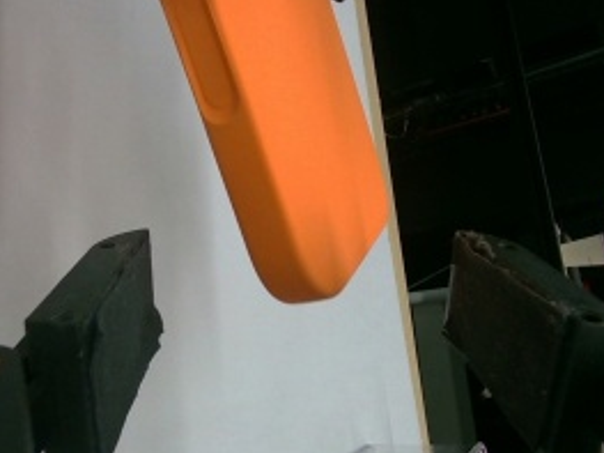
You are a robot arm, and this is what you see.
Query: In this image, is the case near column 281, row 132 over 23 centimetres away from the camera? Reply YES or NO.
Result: NO
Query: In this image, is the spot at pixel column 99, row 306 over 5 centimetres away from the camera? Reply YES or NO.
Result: YES
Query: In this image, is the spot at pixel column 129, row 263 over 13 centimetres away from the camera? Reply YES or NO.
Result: NO
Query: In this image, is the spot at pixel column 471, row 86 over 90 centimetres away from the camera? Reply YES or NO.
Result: YES
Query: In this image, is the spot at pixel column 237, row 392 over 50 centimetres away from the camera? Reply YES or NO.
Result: NO
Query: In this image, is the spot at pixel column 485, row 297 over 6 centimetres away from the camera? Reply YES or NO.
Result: YES
